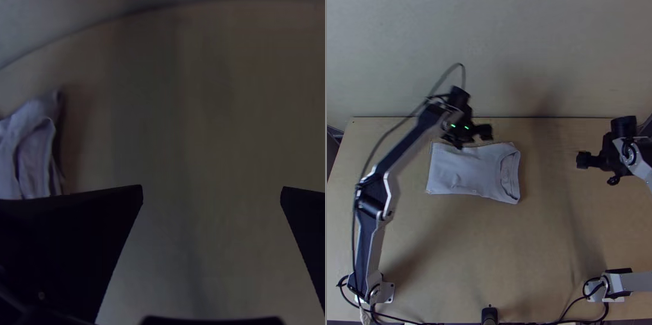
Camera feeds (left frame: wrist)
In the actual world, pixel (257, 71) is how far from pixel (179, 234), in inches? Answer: My estimate is 9.2 in.
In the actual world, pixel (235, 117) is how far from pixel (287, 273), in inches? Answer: My estimate is 8.2 in.
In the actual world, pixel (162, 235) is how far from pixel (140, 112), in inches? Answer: My estimate is 6.3 in.
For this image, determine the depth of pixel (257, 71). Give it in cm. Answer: Depth: 25.6 cm.
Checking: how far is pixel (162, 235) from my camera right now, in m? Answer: The depth is 0.260 m.
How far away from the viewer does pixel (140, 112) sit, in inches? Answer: 11.5 in or so.
